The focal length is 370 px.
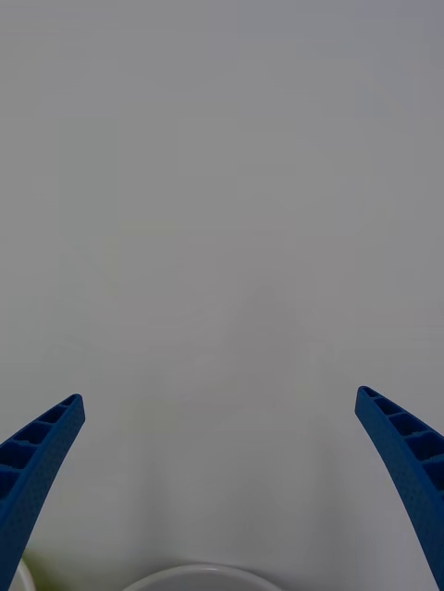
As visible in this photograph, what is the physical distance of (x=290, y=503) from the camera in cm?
26.7

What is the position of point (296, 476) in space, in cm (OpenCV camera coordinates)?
(5.8, 13.1, 26.6)

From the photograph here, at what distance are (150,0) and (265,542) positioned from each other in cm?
41.5

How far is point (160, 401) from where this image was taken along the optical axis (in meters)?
0.271

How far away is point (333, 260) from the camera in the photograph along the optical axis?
0.255 meters

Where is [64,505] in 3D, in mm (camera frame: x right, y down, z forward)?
(-124, 168, 290)

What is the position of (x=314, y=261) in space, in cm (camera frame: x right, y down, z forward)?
(6.8, -2.6, 25.6)

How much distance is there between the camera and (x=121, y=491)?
0.281m

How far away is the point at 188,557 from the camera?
0.955 ft

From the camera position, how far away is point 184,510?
0.277 meters

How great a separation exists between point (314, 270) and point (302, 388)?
0.085 meters

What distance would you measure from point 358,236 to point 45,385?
0.847 ft

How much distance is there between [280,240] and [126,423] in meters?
0.178

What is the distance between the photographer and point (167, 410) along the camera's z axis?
0.890ft

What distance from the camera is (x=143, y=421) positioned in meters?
0.274

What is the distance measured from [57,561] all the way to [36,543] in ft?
0.078

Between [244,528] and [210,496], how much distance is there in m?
0.037

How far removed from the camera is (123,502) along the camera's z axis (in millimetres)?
282
